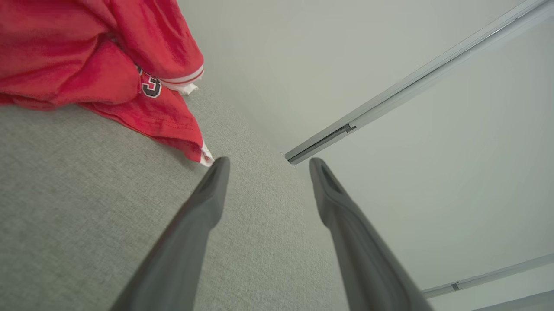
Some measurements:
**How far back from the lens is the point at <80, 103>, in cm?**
17.1 cm

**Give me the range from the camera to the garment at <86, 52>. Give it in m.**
0.153 m

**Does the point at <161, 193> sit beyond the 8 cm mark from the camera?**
yes

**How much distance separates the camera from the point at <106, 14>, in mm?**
145 mm

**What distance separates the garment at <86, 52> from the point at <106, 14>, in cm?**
3.2 cm

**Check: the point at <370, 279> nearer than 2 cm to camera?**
no

